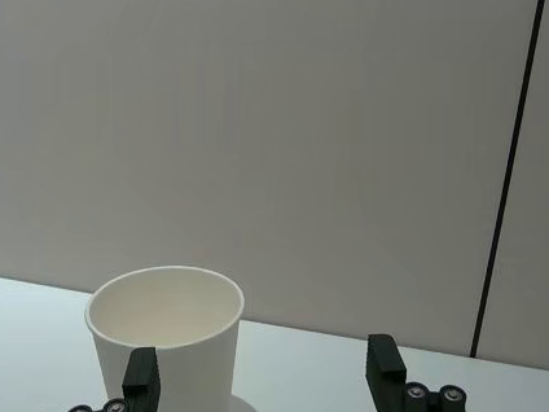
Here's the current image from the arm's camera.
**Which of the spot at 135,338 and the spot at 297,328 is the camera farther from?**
The spot at 297,328.

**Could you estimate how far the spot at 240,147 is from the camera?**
16.5 inches.

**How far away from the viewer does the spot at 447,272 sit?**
16.5 inches.

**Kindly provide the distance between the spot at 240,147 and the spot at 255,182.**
1.3 inches.

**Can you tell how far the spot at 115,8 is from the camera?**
15.8 inches.

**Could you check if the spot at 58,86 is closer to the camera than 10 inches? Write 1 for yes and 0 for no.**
0

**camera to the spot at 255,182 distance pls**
16.8 inches.

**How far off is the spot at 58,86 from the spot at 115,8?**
3.5 inches.

